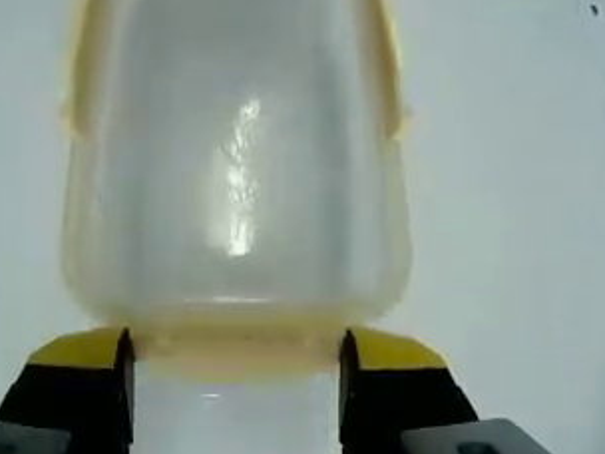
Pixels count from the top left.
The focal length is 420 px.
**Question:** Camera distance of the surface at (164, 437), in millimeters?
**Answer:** 198 millimeters

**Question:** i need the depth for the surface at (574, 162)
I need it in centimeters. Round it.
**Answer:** 26 centimeters

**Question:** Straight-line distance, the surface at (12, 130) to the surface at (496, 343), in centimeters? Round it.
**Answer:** 31 centimeters

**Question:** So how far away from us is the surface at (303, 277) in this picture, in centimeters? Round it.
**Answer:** 18 centimeters

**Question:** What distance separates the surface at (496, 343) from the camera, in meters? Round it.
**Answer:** 0.24 meters

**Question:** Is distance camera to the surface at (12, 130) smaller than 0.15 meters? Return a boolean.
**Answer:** false

